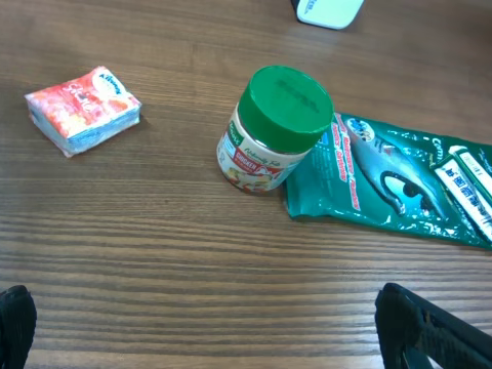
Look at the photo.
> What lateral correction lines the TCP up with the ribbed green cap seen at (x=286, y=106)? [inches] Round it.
2 in right
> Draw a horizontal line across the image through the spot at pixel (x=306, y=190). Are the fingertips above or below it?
below
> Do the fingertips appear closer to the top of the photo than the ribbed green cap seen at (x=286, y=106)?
no
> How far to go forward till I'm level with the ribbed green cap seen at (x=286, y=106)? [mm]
160 mm
